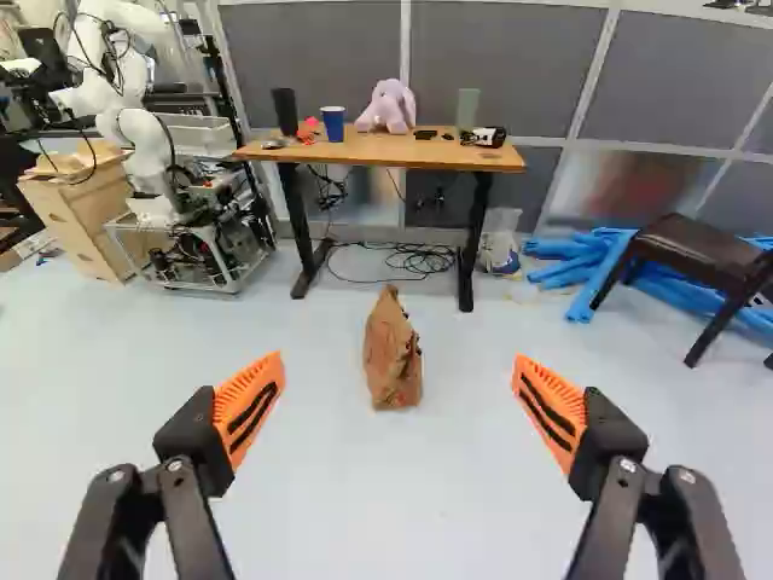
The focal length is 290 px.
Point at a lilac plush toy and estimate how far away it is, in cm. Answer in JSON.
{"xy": [387, 109], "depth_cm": 127.4}
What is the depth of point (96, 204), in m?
1.410
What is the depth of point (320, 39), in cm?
129.4
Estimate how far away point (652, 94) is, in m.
1.308
